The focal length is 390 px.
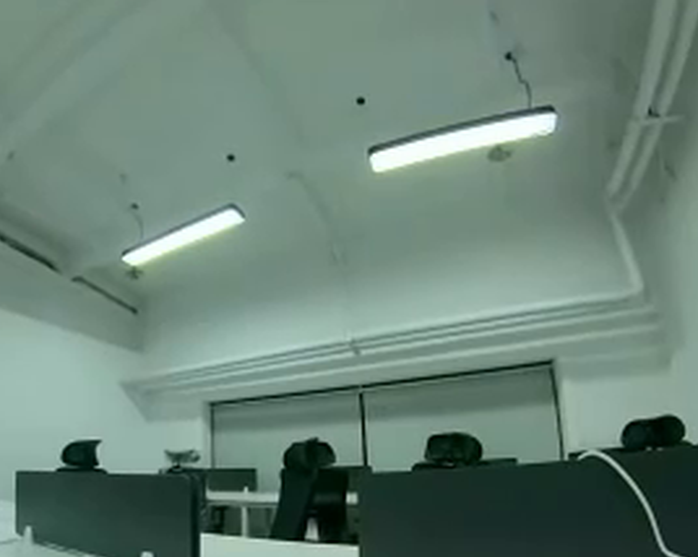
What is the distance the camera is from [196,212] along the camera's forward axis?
11.413ft

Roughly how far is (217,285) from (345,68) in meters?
2.59

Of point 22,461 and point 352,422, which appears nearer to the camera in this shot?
point 22,461

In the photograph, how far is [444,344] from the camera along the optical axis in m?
3.46

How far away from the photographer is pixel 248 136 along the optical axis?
3049 mm

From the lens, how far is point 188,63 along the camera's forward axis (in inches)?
94.29

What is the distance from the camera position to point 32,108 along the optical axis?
80.88 inches

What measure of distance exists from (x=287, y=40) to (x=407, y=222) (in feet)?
6.62

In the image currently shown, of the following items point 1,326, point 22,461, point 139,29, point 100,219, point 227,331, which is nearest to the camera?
point 139,29

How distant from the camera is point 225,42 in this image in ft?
7.74

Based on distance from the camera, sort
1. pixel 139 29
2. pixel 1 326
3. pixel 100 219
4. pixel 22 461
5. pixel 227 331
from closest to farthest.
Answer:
pixel 139 29
pixel 22 461
pixel 1 326
pixel 100 219
pixel 227 331

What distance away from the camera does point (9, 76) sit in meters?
1.94

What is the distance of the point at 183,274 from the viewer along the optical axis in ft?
14.03

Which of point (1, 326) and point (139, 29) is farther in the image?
point (1, 326)

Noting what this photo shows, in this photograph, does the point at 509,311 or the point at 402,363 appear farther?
the point at 402,363

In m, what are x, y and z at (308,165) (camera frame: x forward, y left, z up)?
(3.177, 0.276, 0.874)

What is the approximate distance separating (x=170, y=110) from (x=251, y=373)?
2.44m

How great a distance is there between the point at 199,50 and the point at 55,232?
2.40 m

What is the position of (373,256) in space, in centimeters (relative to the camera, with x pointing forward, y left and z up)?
(397.5, -23.1, 20.6)

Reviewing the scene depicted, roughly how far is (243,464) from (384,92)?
3661 mm

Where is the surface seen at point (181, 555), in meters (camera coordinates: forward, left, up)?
(0.667, 0.325, -0.608)

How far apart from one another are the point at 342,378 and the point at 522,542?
10.845 ft

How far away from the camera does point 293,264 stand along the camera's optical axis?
416.0 centimetres
